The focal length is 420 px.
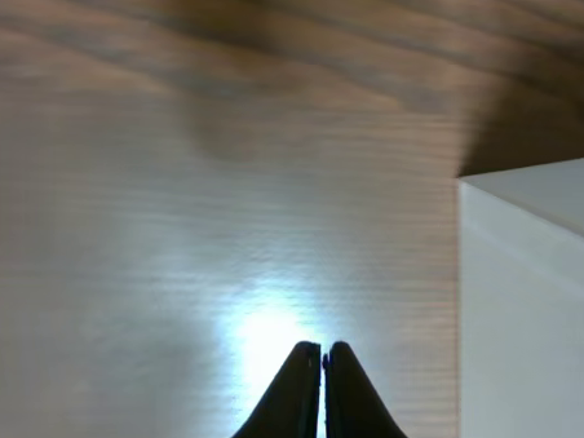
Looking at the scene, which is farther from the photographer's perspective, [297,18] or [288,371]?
[297,18]

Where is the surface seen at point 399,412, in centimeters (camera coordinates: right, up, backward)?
(5.6, -10.1, -21.5)

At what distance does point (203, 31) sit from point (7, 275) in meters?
0.12

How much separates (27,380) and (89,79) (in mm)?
129

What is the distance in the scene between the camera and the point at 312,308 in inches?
7.46

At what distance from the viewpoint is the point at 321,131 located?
6.51 inches

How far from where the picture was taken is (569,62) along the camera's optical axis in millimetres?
168

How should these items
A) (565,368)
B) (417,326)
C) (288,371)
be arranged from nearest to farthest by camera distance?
(288,371) → (565,368) → (417,326)

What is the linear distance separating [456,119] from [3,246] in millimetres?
185

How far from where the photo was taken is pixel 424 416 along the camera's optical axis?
0.717 feet

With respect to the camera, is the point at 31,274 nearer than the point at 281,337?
Yes

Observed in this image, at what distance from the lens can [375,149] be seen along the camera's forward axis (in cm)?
17.0

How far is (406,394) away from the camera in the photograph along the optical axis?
21.2 centimetres

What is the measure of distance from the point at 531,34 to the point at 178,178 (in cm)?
15.3

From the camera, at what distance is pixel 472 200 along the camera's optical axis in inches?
6.64

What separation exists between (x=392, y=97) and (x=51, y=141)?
129mm

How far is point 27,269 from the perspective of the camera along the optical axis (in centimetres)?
16.9

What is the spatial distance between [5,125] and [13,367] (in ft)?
0.33

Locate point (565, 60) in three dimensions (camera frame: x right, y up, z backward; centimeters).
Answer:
(11.5, 6.7, -16.8)

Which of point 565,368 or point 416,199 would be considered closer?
point 565,368

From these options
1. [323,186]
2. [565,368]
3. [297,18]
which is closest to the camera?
[565,368]

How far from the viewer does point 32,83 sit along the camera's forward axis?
0.15 m

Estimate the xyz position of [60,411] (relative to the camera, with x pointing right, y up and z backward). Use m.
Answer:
(-0.102, -0.085, -0.190)
